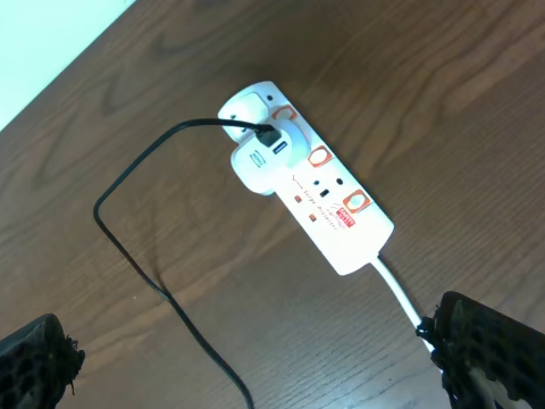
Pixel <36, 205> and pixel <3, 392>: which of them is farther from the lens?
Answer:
Pixel <36, 205>.
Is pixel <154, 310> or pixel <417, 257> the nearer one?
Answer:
Pixel <417, 257>.
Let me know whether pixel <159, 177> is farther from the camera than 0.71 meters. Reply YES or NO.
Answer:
NO.
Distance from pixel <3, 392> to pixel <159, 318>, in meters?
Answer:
0.355 meters.
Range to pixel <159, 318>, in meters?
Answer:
0.398 meters.
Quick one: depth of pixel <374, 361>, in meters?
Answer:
0.346 meters.
